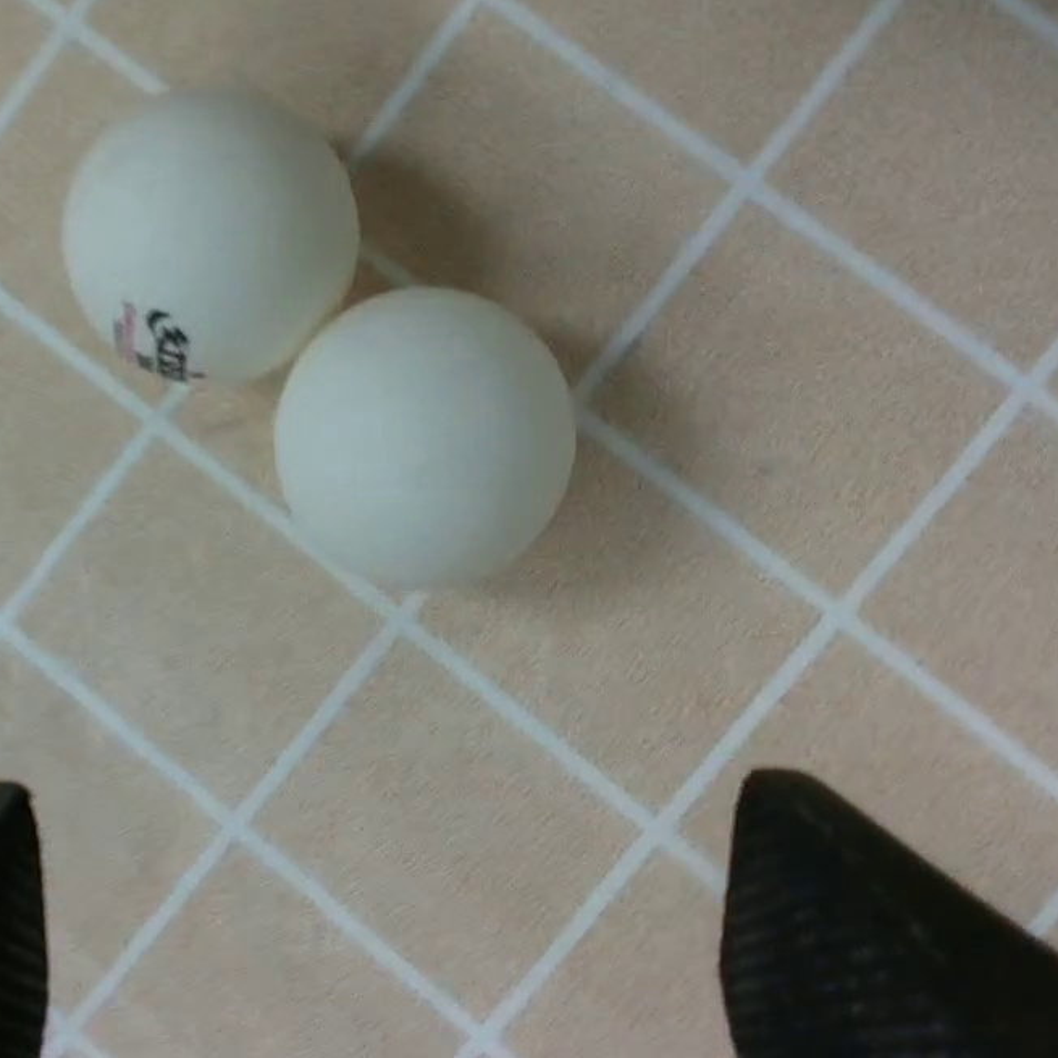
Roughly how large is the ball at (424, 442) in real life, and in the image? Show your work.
Actual span ≈ 3.8 cm
Endpoints: (424, 288), (424, 587)
Apparent span = 587 − 288 = 299 px
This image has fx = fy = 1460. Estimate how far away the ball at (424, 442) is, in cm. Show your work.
Distance from the camera = focal length × actual span ÷ apparent span = 1460 × 3.8 ÷ 299 = 18.6 cm
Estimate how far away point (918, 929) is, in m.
0.089
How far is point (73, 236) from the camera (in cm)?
18.9
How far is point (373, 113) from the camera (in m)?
0.216
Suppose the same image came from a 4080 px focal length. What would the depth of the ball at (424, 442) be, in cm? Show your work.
Distance from the camera = focal length × actual span ÷ apparent span = 4080 × 3.8 ÷ 299 = 51.9 cm
